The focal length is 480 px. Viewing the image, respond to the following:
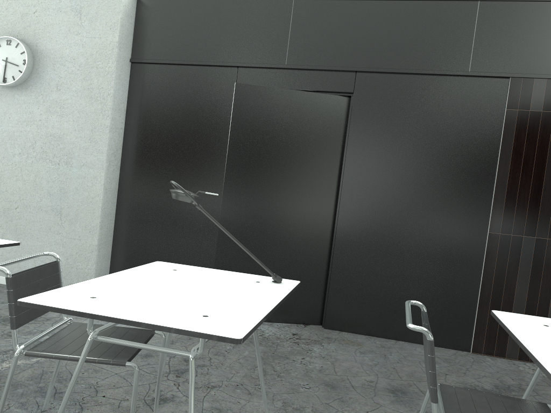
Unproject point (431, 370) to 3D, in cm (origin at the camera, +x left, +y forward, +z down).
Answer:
(-45, 138, 48)

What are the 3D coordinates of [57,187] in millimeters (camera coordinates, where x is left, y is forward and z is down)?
(1802, 3950, -158)

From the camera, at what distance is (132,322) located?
51.9 inches

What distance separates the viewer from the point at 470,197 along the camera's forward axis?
11.3 feet

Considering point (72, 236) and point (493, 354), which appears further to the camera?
point (72, 236)

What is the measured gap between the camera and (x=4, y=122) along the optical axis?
4064 millimetres

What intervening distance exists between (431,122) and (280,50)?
4.22ft

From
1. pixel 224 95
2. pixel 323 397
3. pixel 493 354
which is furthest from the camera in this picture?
pixel 224 95

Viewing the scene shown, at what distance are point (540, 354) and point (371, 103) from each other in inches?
99.1

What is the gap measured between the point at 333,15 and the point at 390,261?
1.92 metres

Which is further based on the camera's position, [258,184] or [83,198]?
[83,198]

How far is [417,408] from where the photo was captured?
2.47 metres

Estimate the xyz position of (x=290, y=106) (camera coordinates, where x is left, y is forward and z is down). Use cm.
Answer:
(-12, 364, -77)

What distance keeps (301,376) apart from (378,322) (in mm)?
1080

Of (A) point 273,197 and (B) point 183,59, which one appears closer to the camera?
(A) point 273,197

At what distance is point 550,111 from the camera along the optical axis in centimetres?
330

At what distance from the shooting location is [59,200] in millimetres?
3948

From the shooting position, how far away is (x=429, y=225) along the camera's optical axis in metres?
3.50

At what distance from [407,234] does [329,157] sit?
82 cm

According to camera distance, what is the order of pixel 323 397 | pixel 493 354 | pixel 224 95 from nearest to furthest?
pixel 323 397 → pixel 493 354 → pixel 224 95

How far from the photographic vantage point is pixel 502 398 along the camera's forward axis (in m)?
1.66

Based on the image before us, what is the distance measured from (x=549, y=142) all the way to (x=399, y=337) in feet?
5.73

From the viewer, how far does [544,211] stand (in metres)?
3.30
